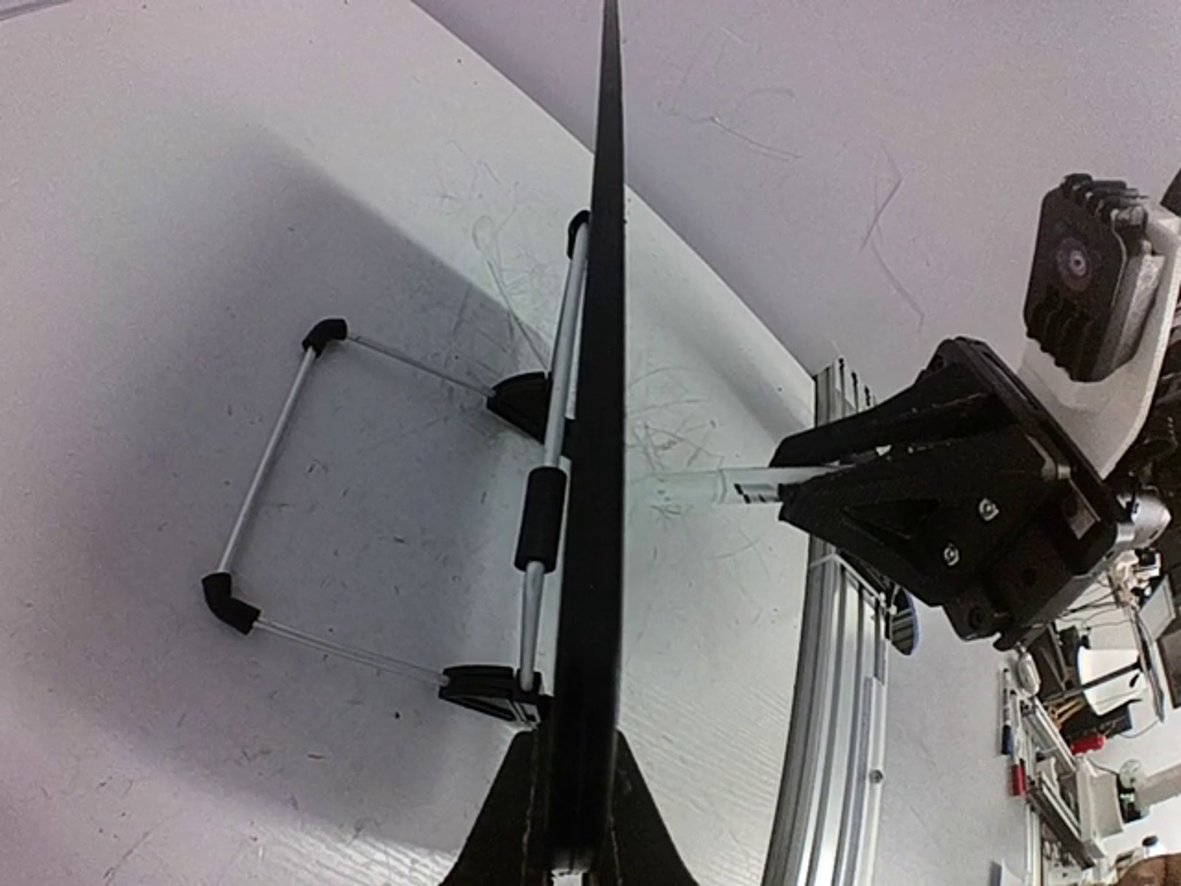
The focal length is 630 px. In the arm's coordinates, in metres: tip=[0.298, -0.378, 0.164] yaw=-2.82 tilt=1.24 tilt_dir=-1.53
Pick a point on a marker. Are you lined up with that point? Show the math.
Marker: pixel (726, 488)
Spot straight below the gripper: (312, 794)
Error right in the image ≈ 0.051 m
Error up in the image ≈ 0.074 m
Image right, in the arm's axes = (cos(yaw), sin(yaw)) = (cos(-2.82), sin(-2.82)) = (-0.949, -0.316)
Image up, in the arm's axes = (-sin(yaw), cos(yaw)) = (0.316, -0.949)
Move = error right × image right + error up × image up = 0.051 × (-0.949, -0.316) + 0.074 × (0.316, -0.949) = (-0.025, -0.086) m
Goal = tip + move = (0.298, -0.378) + (-0.025, -0.086) = (0.273, -0.464) m
Distance to move = √((-0.025)² + (-0.086)²) = 0.090 m
Lined up (within 0.02 m)? 0.090 ≥ 0.02, so no
